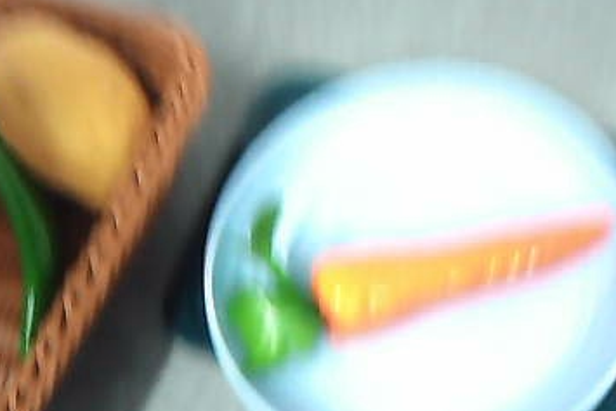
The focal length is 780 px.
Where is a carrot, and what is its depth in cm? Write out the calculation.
Location: (366, 290)
Edge pixels: (317, 299), (611, 225)
Size in pixels = sqrt((611 - 317)^2 + (299 - 225)^2) = 303 px
Physical size ≈ 13.8 cm
Depth = focal length * physical size / size in pixels = 780 * 13.8 / 303 = 35.5 cm
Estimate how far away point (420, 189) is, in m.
0.392
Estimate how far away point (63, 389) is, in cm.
37.5
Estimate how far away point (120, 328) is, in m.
0.385
